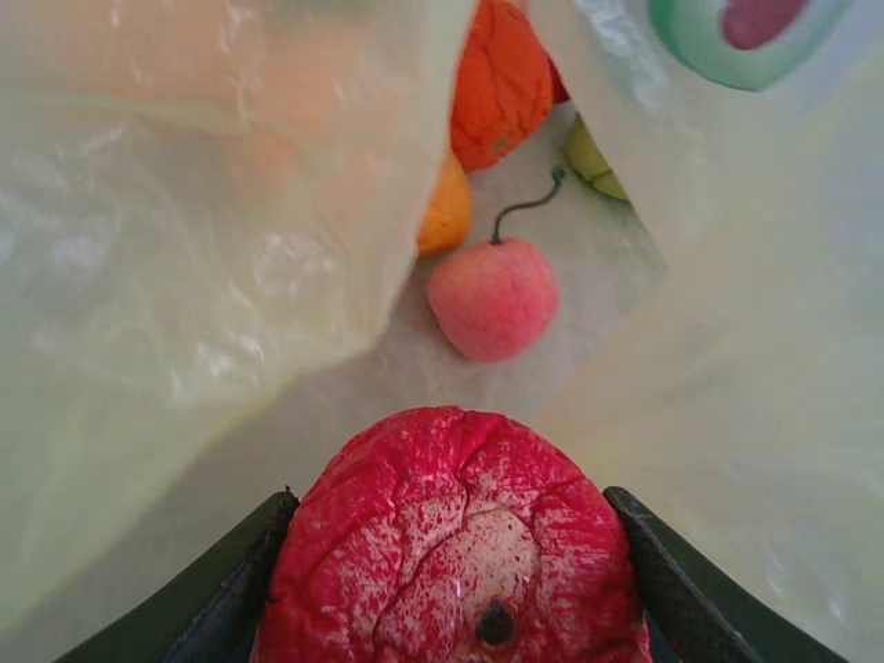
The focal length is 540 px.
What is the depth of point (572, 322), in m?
0.219
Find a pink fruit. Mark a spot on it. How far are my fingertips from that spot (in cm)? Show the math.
Where the fingertips would meet: at (447, 520), depth ≈ 9.6 cm
Pink fruit: at (493, 296), depth ≈ 17.2 cm
Forward = object depth − fingertip depth = 17.2 − 9.6 = 7.6 cm
Right of the fingertips ≈ 1.6 cm
Down from the fingertips ≈ -4.5 cm
Straight-line distance = √(forward² + right² + down²) = √(7.6² + 1.6² + (-4.5)²) = 9.0 cm
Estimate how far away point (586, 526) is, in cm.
7.8
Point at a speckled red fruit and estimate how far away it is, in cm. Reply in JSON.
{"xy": [449, 540], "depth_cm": 7.5}
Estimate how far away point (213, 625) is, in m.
0.061
